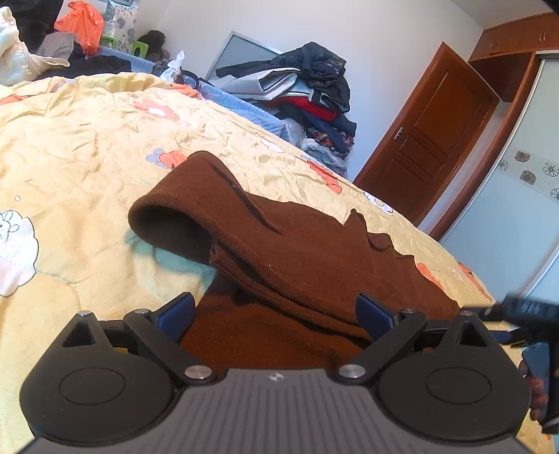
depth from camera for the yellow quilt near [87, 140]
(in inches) 8.3 in
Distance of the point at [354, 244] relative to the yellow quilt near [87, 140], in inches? 13.3 in
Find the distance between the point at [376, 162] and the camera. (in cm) 229.0 cm
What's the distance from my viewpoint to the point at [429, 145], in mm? 2133 mm
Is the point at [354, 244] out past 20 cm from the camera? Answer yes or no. Yes
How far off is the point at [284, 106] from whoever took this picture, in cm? 176.3 cm
